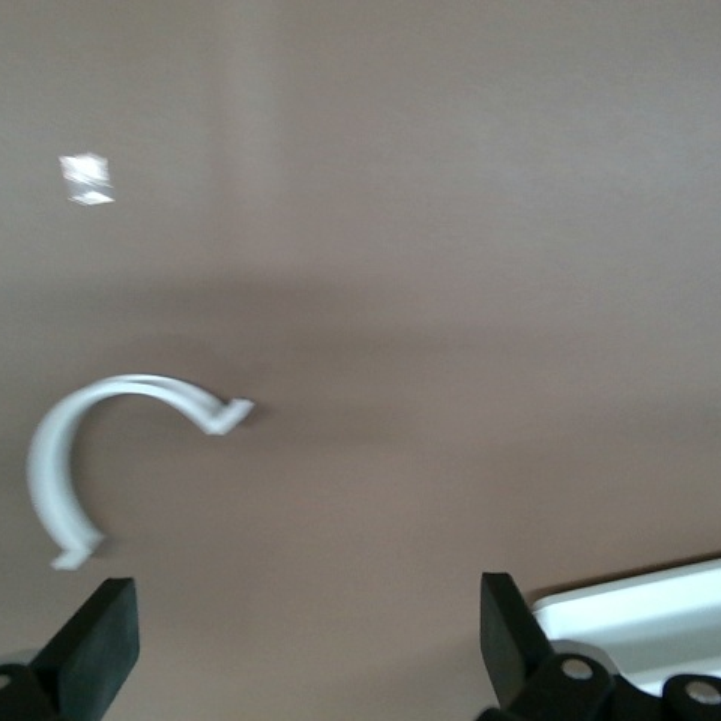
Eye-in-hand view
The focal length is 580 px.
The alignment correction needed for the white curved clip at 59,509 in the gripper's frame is 218 mm to the left and 76 mm down.
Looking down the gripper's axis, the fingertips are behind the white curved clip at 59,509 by 285 mm.
